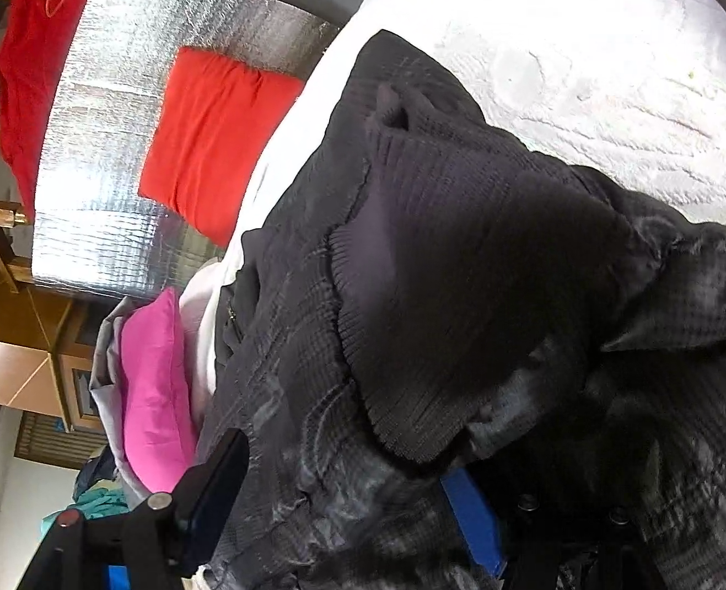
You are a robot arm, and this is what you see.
[request] Looking at this photo, what's the depth of pixel (474, 498)?
[reply] 7.3 cm.
[request] Could you estimate how far pixel (197, 348) is from the camera?
[reply] 52.2 cm.
[request] In this picture, how far from the camera is pixel (609, 507)?
[reply] 6.0 cm.
[request] Estimate the distance that separates pixel (171, 182) and pixel (567, 96).
[reply] 80.8 cm.
[request] Give me the range from the camera to pixel (121, 311).
[reply] 63.6 cm.
[request] Please report the distance between the lens and pixel (567, 96).
[reply] 11.0 cm.
[request] need distance pixel (609, 507) to pixel (571, 144)
[reply] 12.7 cm.
[request] Pick the nearer of pixel (171, 182) and pixel (571, 144).
[reply] Pixel (571, 144).
